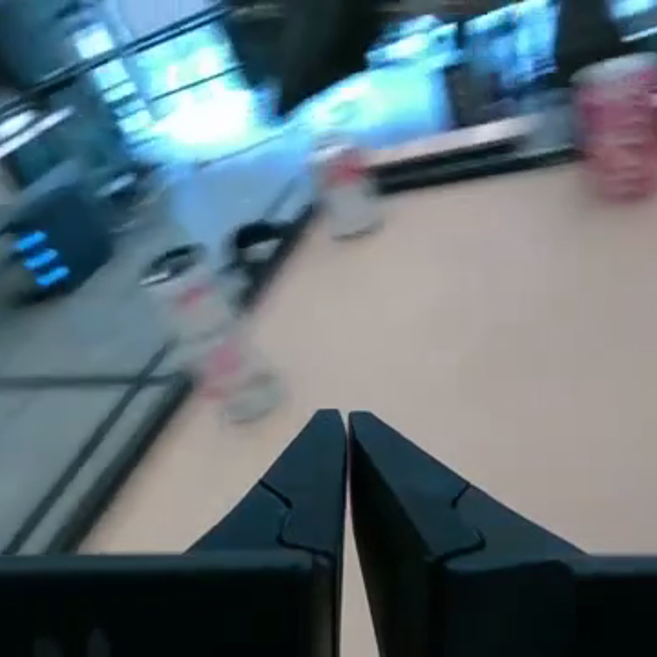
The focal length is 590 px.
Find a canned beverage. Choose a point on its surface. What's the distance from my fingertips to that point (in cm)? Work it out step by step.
Where the fingertips would meet: at (343, 438), depth ≈ 11.0 cm
Canned beverage: at (232, 373), depth ≈ 51.7 cm
Forward = object depth − fingertip depth = 51.7 − 11.0 = 40.7 cm
Right of the fingertips ≈ -5.9 cm
Down from the fingertips ≈ 1.4 cm
Distance = √(forward² + right² + down²) = √(40.7² + (-5.9)² + 1.4²) = 41.1 cm
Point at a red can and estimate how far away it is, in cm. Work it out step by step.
Pixel: (617, 83)
Edges: (617, 59), (631, 199)
Span in the image = √((631 − 617)² + (199 − 59)²) = 141 px
Actual span ≈ 13.5 cm
Distance from the camera = focal length × actual span / span in the image = 590 × 13.5 / 141 = 56.5 cm
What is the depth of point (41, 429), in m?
2.494
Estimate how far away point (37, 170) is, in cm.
423.7
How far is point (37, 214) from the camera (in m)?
3.729
